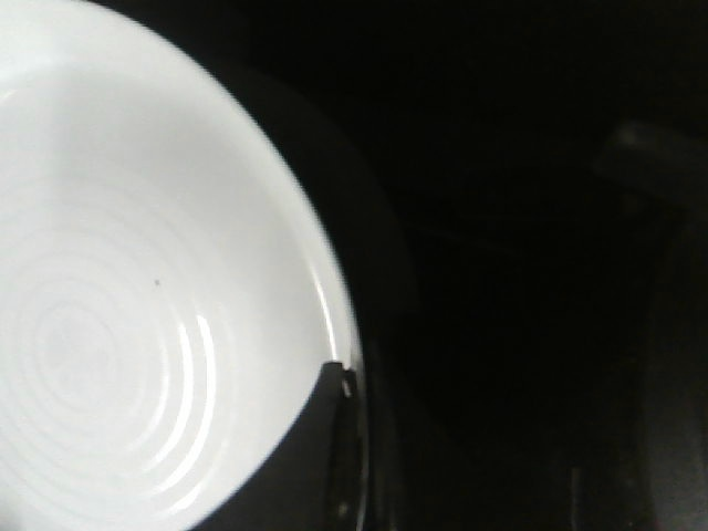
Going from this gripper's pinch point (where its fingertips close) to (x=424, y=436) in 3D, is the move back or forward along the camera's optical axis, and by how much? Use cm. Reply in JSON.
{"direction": "back", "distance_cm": 3.4}

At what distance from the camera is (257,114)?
14.0 centimetres

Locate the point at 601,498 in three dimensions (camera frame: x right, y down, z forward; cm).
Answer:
(5.4, 5.3, 11.9)

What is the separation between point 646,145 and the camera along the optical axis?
11.0 cm

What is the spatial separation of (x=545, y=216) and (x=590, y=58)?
3.3 cm

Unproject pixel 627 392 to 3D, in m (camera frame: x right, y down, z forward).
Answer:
(0.058, 0.029, 0.114)

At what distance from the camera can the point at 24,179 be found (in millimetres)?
144

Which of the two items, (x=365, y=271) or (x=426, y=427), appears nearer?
(x=426, y=427)

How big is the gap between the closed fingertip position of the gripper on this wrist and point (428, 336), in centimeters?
2.4

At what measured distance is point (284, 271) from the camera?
126 mm

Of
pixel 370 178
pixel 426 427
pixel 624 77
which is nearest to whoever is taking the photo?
pixel 426 427

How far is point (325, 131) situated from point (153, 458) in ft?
0.308

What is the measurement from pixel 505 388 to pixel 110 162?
0.109 meters

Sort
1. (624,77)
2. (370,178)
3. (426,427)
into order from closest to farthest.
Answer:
(426,427)
(624,77)
(370,178)

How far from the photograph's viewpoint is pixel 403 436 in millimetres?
82

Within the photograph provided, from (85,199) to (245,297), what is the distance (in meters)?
0.049

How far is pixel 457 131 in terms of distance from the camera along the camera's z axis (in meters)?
0.123

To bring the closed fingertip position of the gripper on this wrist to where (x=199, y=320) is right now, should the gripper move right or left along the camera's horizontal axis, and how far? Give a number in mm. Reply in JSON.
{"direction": "left", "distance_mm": 40}

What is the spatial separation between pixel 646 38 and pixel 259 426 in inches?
4.67

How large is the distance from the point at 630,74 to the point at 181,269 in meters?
0.108

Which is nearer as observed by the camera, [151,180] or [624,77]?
[624,77]

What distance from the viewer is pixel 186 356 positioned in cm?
13.6

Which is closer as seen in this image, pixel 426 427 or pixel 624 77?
pixel 426 427

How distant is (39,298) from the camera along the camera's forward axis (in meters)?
0.146

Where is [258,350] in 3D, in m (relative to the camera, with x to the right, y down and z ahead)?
(-0.022, 0.023, 0.130)

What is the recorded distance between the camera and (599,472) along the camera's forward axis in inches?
4.66

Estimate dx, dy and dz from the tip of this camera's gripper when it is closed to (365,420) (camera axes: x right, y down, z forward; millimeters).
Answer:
(0, -1, -16)
